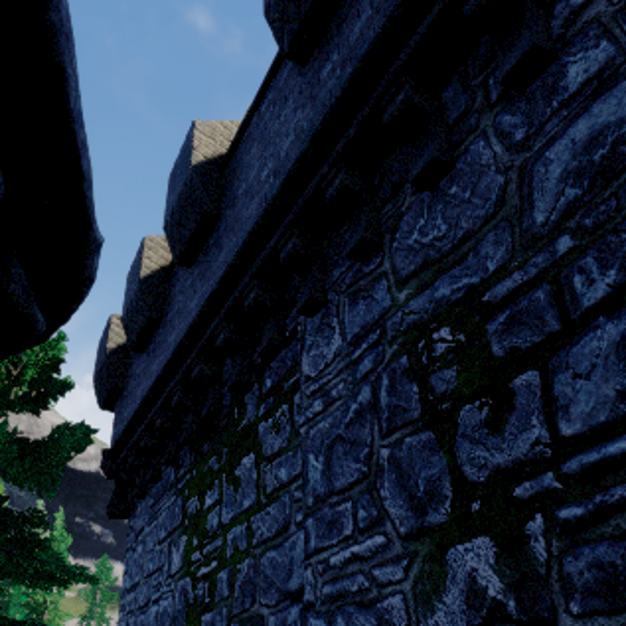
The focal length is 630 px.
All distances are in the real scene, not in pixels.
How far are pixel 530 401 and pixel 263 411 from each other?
4.05m

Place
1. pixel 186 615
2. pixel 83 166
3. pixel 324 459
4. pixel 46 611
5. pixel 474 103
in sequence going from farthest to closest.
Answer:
pixel 46 611, pixel 186 615, pixel 324 459, pixel 474 103, pixel 83 166

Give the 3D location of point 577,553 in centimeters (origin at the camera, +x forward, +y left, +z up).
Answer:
(312, -129, -119)

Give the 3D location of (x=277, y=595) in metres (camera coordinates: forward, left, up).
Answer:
(5.84, 0.35, -2.69)

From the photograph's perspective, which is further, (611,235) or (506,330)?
(506,330)

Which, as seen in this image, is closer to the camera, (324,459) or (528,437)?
(528,437)

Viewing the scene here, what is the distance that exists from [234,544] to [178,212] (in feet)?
16.3

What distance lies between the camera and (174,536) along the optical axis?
365 inches

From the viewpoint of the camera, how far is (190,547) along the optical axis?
846 cm

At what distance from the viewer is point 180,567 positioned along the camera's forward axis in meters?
8.66

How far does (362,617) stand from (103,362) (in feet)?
34.0

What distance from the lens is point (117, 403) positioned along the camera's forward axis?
13789 millimetres

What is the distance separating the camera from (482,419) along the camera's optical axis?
3956mm

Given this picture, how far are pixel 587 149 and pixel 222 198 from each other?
6.19m

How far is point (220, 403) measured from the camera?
8.63 m

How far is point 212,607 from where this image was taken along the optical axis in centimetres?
725

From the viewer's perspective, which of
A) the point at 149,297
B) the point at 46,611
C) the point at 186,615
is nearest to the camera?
the point at 186,615

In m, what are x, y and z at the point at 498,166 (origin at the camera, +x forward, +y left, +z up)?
(4.44, -1.24, 0.97)

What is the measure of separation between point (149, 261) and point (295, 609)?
25.5 feet

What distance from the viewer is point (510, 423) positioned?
3.74m

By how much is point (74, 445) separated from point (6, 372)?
7.77ft

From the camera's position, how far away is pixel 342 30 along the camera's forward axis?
6309 millimetres

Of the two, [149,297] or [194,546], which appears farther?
[149,297]
